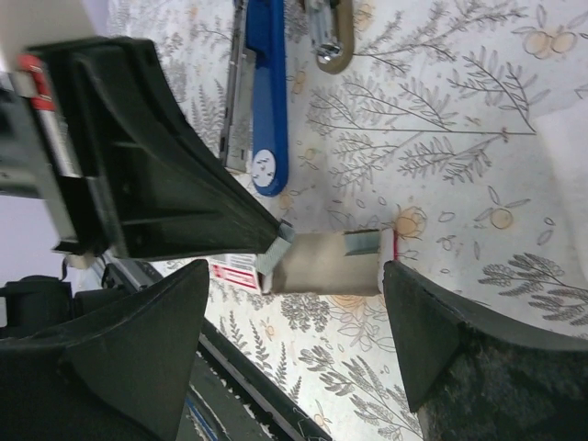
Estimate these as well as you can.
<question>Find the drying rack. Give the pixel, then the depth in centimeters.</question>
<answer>Can't see any drying rack</answer>
<question>what depth is the surface at [500, 267] at</question>
<answer>16.3 cm</answer>
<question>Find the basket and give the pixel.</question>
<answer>Not in frame</answer>
<question>quick check: the surface at [528, 197] or the surface at [409, 202] closer to cam?</question>
<answer>The surface at [528, 197]</answer>
<question>Find an opened stapler. Give the pixel, then the depth in centimeters.</question>
<answer>[267, 102], 27.2 cm</answer>
